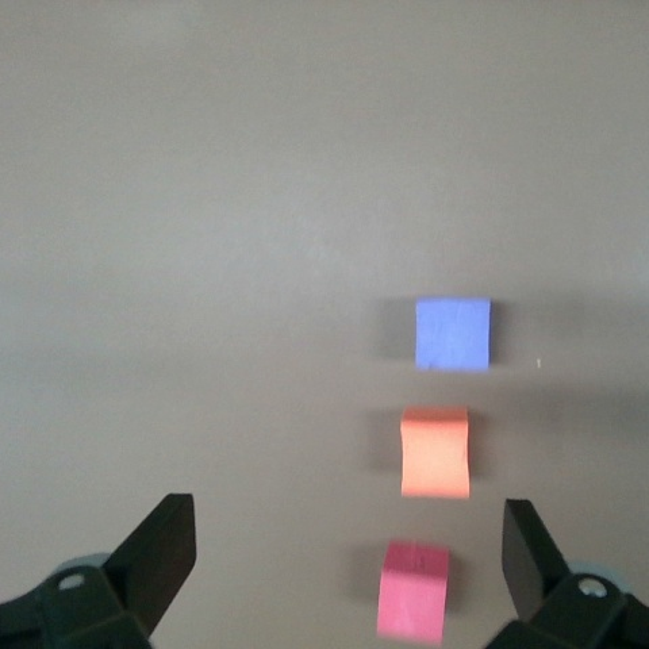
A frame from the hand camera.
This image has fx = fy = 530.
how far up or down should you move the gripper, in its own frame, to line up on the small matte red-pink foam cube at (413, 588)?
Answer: You'd move 196 millimeters down.
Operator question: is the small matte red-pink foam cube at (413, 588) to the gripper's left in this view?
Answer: no
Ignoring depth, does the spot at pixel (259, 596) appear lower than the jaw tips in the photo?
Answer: Yes.
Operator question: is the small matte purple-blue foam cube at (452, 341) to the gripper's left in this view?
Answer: no
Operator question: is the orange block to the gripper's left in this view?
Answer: no
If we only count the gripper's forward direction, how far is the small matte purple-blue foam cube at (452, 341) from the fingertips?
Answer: About 277 millimeters.
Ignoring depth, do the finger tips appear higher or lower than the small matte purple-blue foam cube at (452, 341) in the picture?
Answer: In the picture, the finger tips appear lower than the small matte purple-blue foam cube at (452, 341).
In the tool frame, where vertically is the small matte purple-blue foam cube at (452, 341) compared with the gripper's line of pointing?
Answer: Looks like 29 millimeters up.
